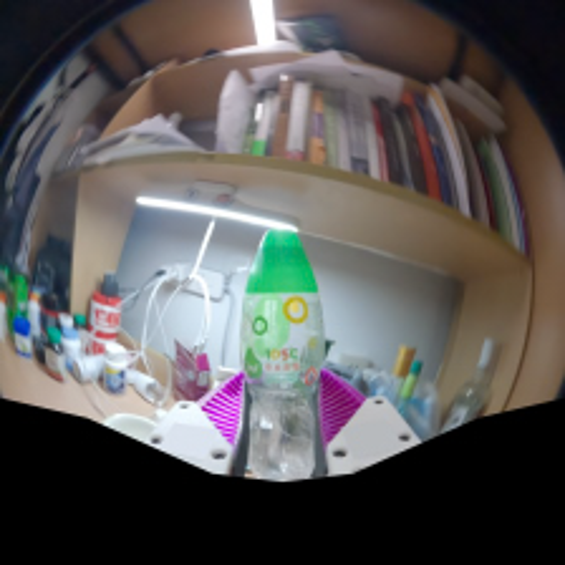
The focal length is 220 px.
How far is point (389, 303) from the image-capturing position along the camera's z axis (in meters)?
0.57

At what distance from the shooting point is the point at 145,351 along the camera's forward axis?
48.0 cm

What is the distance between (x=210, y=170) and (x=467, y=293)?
2.115 feet

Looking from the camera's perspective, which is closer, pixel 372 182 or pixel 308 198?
pixel 372 182

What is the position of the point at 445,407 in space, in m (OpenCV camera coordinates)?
(0.418, 0.324, 0.370)

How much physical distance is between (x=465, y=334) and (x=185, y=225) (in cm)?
87.2

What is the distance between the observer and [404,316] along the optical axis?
0.57m

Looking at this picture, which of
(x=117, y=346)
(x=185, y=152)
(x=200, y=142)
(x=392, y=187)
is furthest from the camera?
(x=200, y=142)

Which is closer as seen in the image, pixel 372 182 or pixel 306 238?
pixel 372 182

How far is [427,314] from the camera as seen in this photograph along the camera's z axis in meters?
0.56

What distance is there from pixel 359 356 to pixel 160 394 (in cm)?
52.4

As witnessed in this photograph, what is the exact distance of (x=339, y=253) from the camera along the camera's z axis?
0.60 m

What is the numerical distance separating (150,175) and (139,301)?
1.596 feet

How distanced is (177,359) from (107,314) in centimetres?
23.0

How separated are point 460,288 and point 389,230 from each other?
15.18 inches

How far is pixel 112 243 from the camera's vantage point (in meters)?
0.48

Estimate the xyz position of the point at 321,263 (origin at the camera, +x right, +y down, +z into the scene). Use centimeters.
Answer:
(10.7, -4.9, 60.0)

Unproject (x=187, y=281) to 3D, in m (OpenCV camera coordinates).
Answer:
(-0.170, -0.001, 0.372)

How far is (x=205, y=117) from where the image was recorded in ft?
1.79

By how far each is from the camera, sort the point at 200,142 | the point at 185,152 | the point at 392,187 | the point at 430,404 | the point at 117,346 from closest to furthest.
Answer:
the point at 392,187
the point at 185,152
the point at 430,404
the point at 117,346
the point at 200,142

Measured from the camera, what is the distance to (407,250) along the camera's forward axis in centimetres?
39.2

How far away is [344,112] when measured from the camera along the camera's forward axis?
0.957 ft

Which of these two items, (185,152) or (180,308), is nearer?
(185,152)
